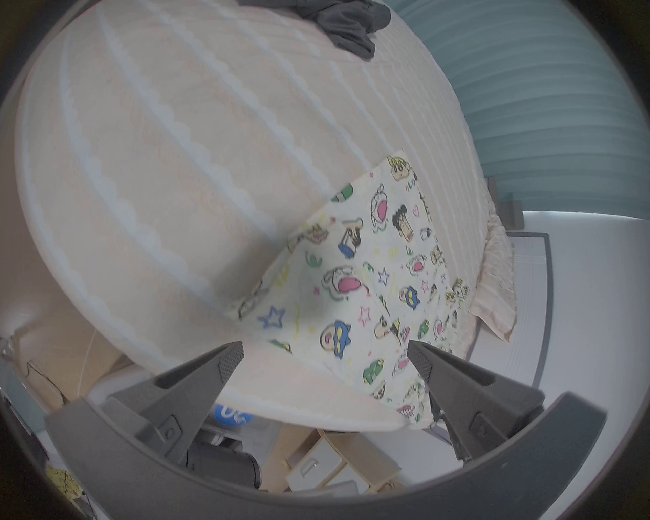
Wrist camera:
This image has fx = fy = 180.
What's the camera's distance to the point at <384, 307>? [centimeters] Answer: 24.4 centimeters
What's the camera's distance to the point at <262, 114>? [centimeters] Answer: 13.9 centimeters
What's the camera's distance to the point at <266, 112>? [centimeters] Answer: 14.1 centimeters
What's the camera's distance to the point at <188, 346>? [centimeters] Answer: 11.9 centimeters
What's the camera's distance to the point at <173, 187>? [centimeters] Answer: 10.7 centimeters
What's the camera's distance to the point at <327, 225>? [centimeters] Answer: 18.2 centimeters
